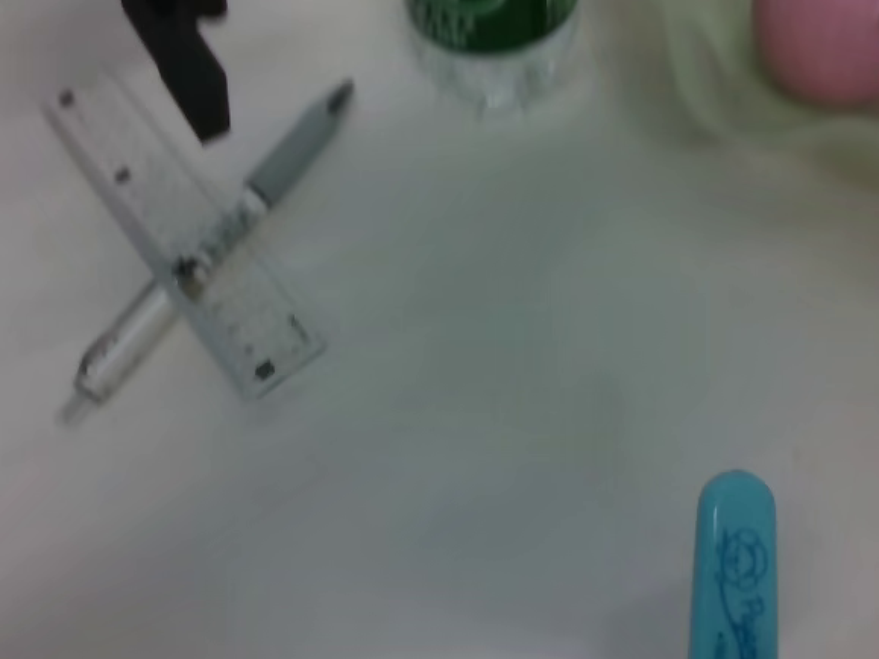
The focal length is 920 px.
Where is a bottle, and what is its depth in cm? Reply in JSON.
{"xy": [491, 43], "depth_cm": 29.7}
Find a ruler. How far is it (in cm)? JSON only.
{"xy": [245, 313], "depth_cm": 30.3}
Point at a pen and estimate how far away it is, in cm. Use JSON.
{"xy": [137, 331], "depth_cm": 29.5}
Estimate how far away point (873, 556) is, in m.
0.258
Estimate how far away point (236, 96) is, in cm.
34.0
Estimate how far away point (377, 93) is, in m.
0.337
